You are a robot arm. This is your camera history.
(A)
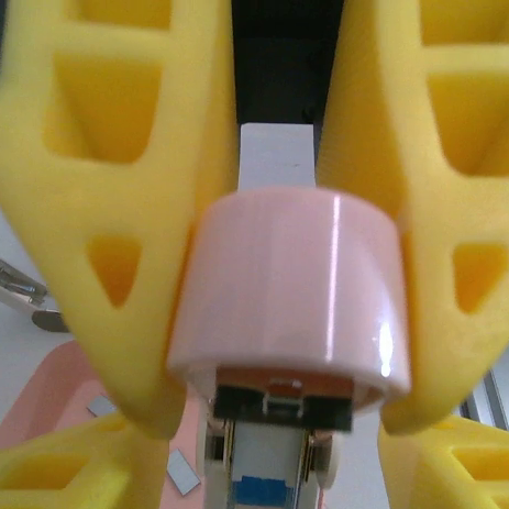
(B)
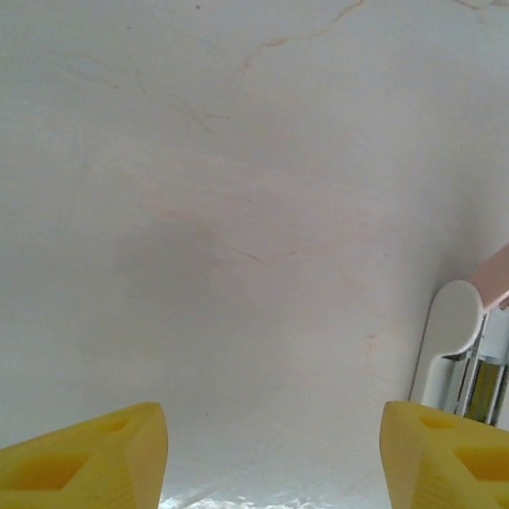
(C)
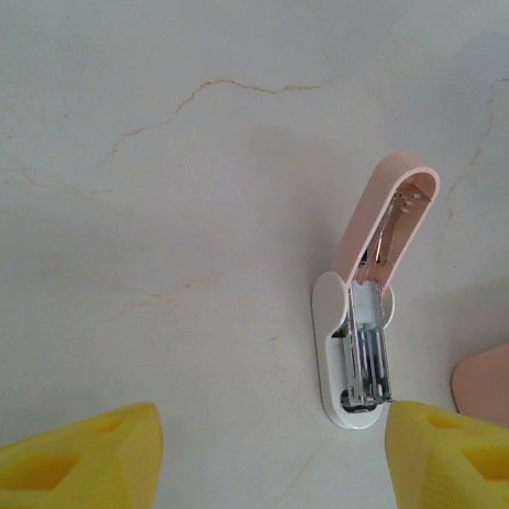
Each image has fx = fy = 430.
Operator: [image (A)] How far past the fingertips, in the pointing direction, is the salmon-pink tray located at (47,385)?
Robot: About 14.0 centimetres
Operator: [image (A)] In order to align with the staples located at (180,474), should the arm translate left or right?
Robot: Left
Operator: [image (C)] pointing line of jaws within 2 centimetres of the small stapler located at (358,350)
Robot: No
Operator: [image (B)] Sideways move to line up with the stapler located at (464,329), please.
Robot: Right: 6.3 centimetres
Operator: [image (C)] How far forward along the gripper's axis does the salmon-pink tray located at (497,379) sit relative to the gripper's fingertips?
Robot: About 7.8 centimetres
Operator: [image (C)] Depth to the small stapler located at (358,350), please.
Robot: About 17.9 centimetres
